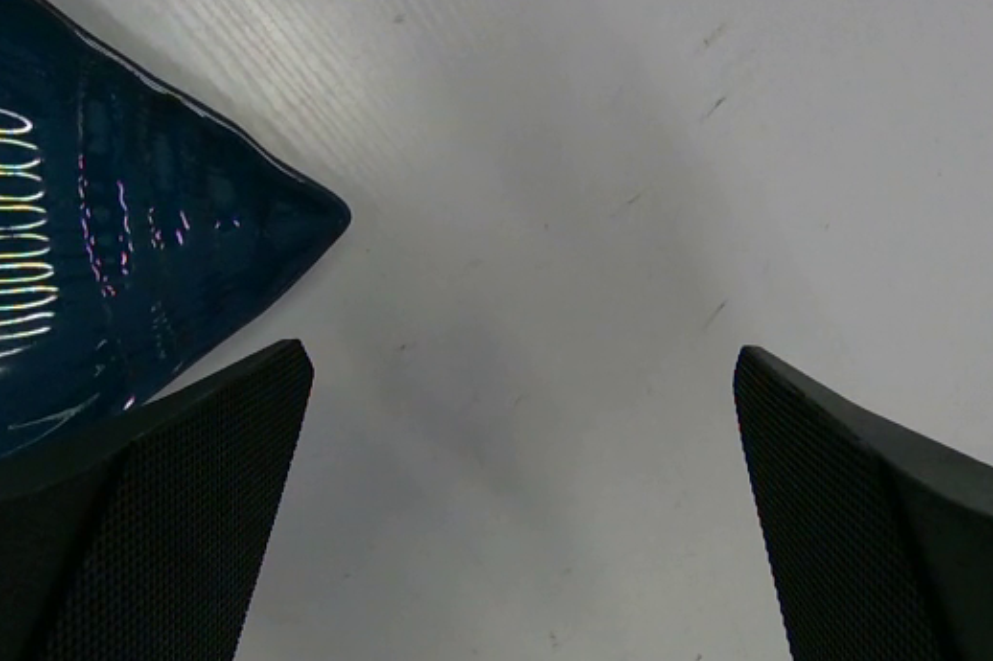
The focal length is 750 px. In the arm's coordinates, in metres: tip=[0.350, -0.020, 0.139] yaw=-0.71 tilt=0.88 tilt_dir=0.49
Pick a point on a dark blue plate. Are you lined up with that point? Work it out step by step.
Dark blue plate: pixel (117, 228)
Going straight down, the gripper lands at: (389, 288)
Gap right in the picture ≈ -0.083 m
Gap up in the picture ≈ 0.023 m
Picture right, in the arm's axes = (cos(yaw), sin(yaw)) = (cos(-0.71), sin(-0.71)) = (0.758, -0.652)
Picture up, in the arm's axes = (-sin(yaw), cos(yaw)) = (0.652, 0.758)
Move = gap right * picture right + gap up * picture up = -0.083 * (0.758, -0.652) + 0.023 * (0.652, 0.758) = (-0.048, 0.072) m
New position = tip + move = (0.350, -0.020) + (-0.048, 0.072) = (0.302, 0.052) m
Length of the move = sqrt((-0.048)^2 + 0.072^2) = 0.087 m
Lined up (within 0.02 m)? 0.087 >= 0.02, so no
